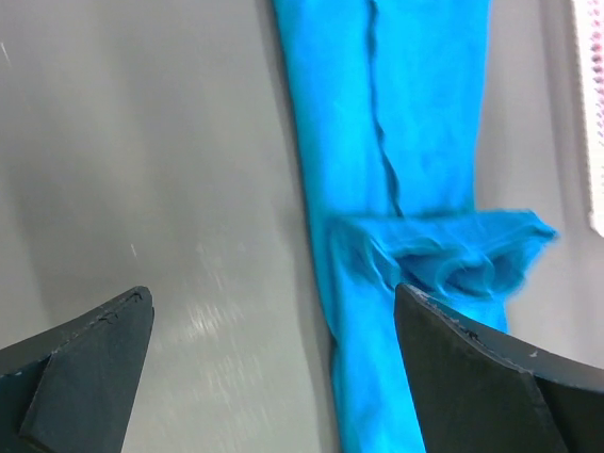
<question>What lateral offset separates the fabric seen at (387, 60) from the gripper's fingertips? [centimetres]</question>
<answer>6.6 cm right</answer>
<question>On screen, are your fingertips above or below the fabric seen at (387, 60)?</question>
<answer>below</answer>
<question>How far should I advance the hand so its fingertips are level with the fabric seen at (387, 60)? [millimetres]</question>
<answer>153 mm</answer>
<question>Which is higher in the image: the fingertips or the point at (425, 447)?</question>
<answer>the fingertips</answer>
